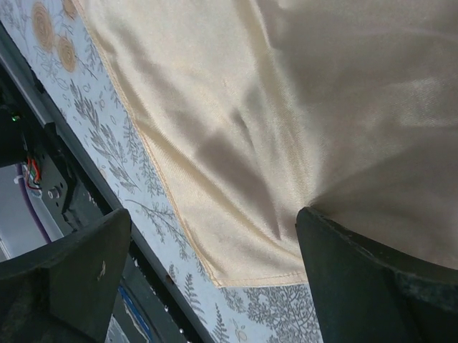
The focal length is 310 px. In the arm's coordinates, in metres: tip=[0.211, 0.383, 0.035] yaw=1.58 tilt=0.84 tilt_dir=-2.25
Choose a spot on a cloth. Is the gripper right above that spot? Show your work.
Cloth: pixel (327, 103)
Where the gripper would land: (249, 193)
Offset right in the image ≈ 0.037 m
Offset up in the image ≈ 0.052 m
Image right, in the arm's axes = (cos(yaw), sin(yaw)) = (cos(1.58), sin(1.58)) = (-0.009, 1.000)
Image up, in the arm's axes = (-sin(yaw), cos(yaw)) = (-1.000, -0.009)
Move = offset right * image right + offset up * image up = 0.037 * (-0.009, 1.000) + 0.052 * (-1.000, -0.009) = (-0.052, 0.037) m
New position = tip + move = (0.211, 0.383) + (-0.052, 0.037) = (0.159, 0.420) m
Distance to move = sqrt((-0.052)^2 + 0.037^2) = 0.064 m
Lined up (within 0.02 m)? 0.064 >= 0.02, so no
